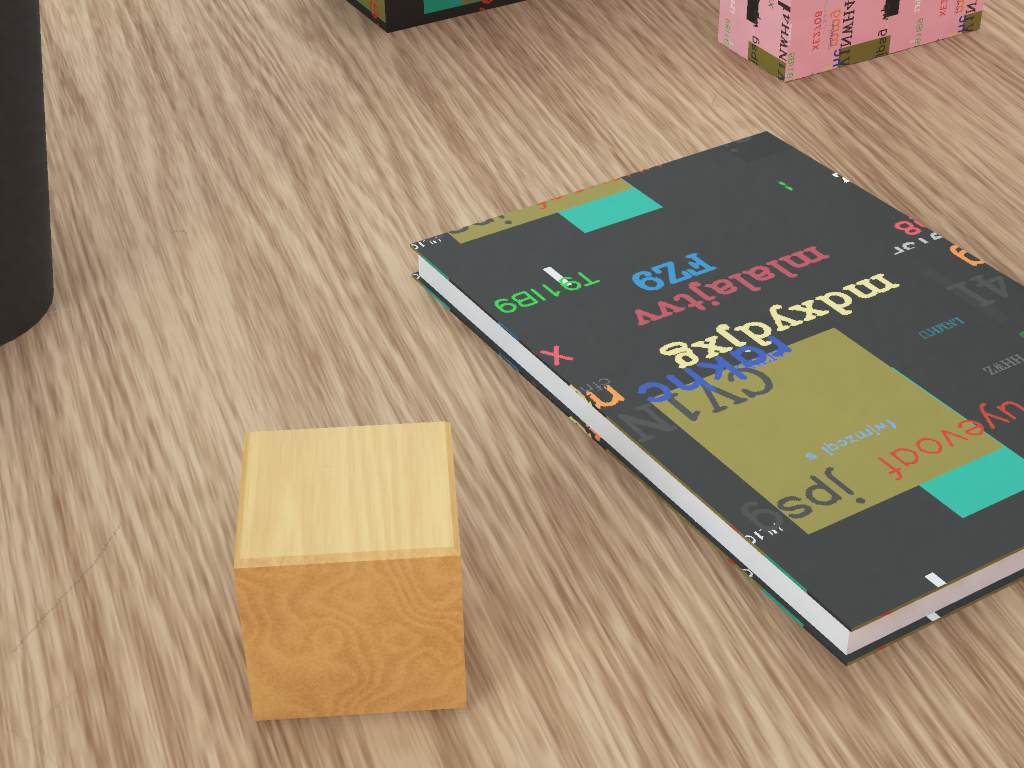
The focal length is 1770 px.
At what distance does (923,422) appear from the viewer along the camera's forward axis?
1.426ft

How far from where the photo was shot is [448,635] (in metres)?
0.36

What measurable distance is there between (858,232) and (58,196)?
249 mm

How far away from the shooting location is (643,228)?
51.5 cm

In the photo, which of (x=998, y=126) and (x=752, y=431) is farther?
(x=998, y=126)

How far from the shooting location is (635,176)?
54.1 cm

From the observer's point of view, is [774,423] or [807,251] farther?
[807,251]

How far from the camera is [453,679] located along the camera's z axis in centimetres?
36.5

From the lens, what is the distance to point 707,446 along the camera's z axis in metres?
0.43

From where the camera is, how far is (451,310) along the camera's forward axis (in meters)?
0.50

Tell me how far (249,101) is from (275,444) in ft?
0.87

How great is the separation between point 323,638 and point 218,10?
1.257ft

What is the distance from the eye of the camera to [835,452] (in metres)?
0.42

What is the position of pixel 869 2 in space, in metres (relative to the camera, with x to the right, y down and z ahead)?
(0.125, -0.134, 0.619)

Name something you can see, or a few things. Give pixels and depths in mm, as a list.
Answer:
- cube [350,571]: 347 mm

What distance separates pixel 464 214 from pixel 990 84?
202 mm

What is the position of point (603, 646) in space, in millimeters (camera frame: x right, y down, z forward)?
(20, 58, 387)

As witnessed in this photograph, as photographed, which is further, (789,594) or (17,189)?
(17,189)
